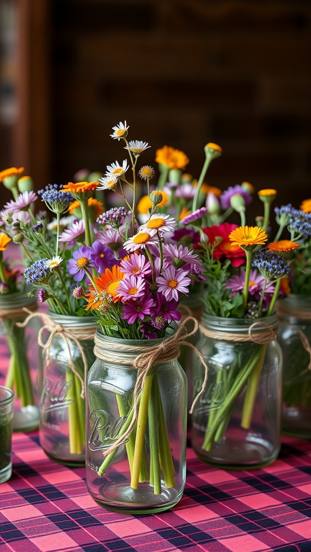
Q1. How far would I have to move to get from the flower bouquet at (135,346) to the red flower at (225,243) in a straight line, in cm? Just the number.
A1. 18.0

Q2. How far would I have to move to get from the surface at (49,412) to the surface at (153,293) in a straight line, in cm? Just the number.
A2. 22.3

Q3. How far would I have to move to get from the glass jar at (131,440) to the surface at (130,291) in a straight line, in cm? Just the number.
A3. 15.3

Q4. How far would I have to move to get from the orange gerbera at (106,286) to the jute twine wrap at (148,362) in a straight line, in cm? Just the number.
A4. 8.4

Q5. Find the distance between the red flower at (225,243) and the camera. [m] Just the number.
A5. 1.088

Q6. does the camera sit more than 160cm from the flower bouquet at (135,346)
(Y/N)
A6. N

